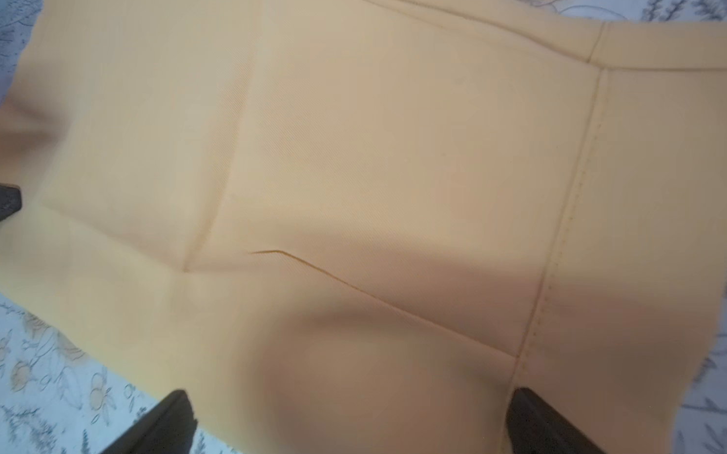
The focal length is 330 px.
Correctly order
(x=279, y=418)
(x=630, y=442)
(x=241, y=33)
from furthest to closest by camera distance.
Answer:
(x=241, y=33), (x=279, y=418), (x=630, y=442)

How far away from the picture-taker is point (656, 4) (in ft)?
0.385

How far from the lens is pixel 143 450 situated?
2.84 inches

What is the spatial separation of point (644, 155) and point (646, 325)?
50 millimetres

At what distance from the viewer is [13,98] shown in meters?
0.228

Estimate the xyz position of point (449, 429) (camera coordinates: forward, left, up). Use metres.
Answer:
(0.115, -0.029, -0.065)

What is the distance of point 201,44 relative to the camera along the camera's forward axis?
0.537 ft

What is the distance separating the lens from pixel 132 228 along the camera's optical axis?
168 mm

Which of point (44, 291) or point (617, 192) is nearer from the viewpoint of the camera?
point (617, 192)

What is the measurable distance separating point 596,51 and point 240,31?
15.0 cm

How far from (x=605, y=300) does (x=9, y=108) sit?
0.371m

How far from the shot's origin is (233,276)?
143mm

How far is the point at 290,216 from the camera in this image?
137mm

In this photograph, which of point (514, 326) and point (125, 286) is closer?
point (514, 326)

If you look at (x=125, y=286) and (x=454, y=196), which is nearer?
(x=454, y=196)

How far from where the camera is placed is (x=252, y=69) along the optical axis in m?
0.151

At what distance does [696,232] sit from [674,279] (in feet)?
0.048

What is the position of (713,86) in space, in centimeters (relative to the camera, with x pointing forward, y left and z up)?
(10.7, -11.0, 4.1)

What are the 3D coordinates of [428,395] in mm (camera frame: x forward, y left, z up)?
(119, -23, -56)

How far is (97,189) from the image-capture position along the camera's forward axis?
0.181 meters

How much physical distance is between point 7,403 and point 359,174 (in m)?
0.260

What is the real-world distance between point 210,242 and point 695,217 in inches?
6.98

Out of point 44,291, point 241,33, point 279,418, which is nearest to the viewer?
point 279,418
